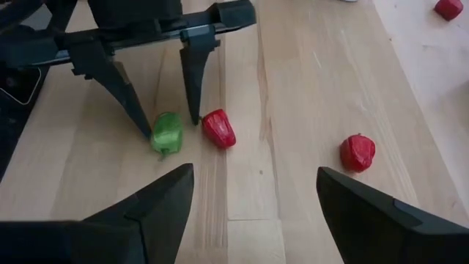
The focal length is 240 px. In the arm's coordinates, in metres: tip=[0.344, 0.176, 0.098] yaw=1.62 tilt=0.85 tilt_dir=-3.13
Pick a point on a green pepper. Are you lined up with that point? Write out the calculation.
Green pepper: pixel (166, 136)
Going straight down, the gripper lands at: (241, 213)
Gap right in the image ≈ -0.069 m
Gap up in the image ≈ 0.061 m
Image right, in the arm's axes = (cos(yaw), sin(yaw)) = (cos(1.62), sin(1.62)) = (-0.049, 0.999)
Image up, in the arm's axes = (-sin(yaw), cos(yaw)) = (-0.999, -0.049)
Move = gap right · image right + gap up · image up = -0.069 · (-0.049, 0.999) + 0.061 · (-0.999, -0.049) = (-0.058, -0.072) m
Target = tip + move = (0.344, 0.176) + (-0.058, -0.072) = (0.286, 0.104) m
Distance to move = √((-0.058)² + (-0.072)²) = 0.092 m
Lined up (within 0.02 m)? 0.092 ≥ 0.02, so no
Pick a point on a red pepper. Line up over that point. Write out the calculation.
Red pepper: pixel (217, 128)
Going straight down, the gripper lands at: (241, 213)
Gap right in the image ≈ -0.024 m
Gap up in the image ≈ 0.070 m
Image right, in the arm's axes = (cos(yaw), sin(yaw)) = (cos(1.62), sin(1.62)) = (-0.049, 0.999)
Image up, in the arm's axes = (-sin(yaw), cos(yaw)) = (-0.999, -0.049)
Move = gap right · image right + gap up · image up = -0.024 · (-0.049, 0.999) + 0.070 · (-0.999, -0.049) = (-0.069, -0.027) m
Target = tip + move = (0.344, 0.176) + (-0.069, -0.027) = (0.275, 0.149) m
Distance to move = √((-0.069)² + (-0.027)²) = 0.074 m
Lined up before the move (within 0.02 m)? 0.074 ≥ 0.02, so no
